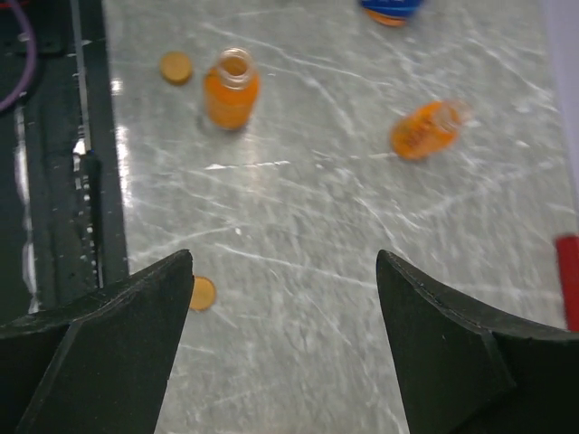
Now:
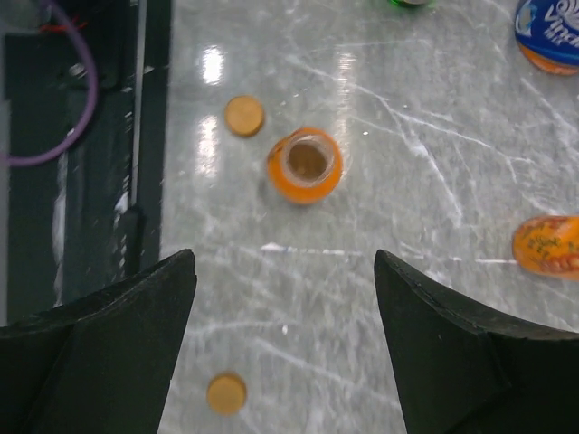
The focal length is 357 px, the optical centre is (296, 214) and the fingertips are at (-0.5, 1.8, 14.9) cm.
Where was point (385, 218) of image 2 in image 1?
[298, 134]
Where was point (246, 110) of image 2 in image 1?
[177, 62]
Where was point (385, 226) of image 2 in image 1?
[300, 140]
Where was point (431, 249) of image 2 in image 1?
[336, 152]
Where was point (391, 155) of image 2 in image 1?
[293, 89]
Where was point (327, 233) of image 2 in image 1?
[256, 150]
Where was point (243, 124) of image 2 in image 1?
[177, 72]
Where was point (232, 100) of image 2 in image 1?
[164, 55]
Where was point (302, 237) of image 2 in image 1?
[238, 156]
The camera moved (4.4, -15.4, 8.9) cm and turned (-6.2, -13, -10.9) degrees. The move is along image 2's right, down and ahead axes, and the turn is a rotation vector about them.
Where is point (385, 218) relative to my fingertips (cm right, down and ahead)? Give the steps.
Match in image 1: (298, 134)
Lens distortion: small
Corrected for the turn = (298, 134) rotated by (6.2, 13, 10.9) degrees = (402, 99)
Parallax in y = 99 - 218 = -119 px
Pixels from centre = 99 - 214 = -115 px
Depth = (focal length * move down - pixels from centre * move ahead) / parallax = (357 * (-15.4) - (-115) * 8.9) / (-119) = (-5497.8 - (-1023.5)) / (-119) = -4474.3 / (-119) = 37.6 cm
Right of the camera = (x - centre x) * depth / focal length = (385 - 296) * 37.6 / 357 = 9.4 cm
Down from the camera = (y - centre y) * depth / focal length = (218 - 214) * 37.6 / 357 = 0.4 cm
From the fingertips = (right, down, depth) - fingertips = (9.4, 0.4, 37.6) - (-0.5, 1.8, 14.9) = (9.9, -1.4, 22.7) cm
Would closing now pinch that exact spot? no
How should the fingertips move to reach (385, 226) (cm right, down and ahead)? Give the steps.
Match in image 1: (300, 140)
Lens distortion: small
Corrected for the turn = (300, 140) rotated by (6.2, 13, 10.9) degrees = (402, 106)
Parallax in y = 106 - 226 = -120 px
Pixels from centre = 106 - 214 = -108 px
Depth = (focal length * move down - pixels from centre * move ahead) / parallax = (357 * (-15.4) - (-108) * 8.9) / (-120) = (-5497.8 - (-961.2)) / (-120) = -4536.6 / (-120) = 37.8 cm
Right of the camera = (x - centre x) * depth / focal length = (385 - 296) * 37.8 / 357 = 9.4 cm
Down from the camera = (y - centre y) * depth / focal length = (226 - 214) * 37.8 / 357 = 1.3 cm
From the fingertips = (right, down, depth) - fingertips = (9.4, 1.3, 37.8) - (-0.5, 1.8, 14.9) = (9.9, -0.5, 22.9) cm
Would closing now pinch that exact spot? no
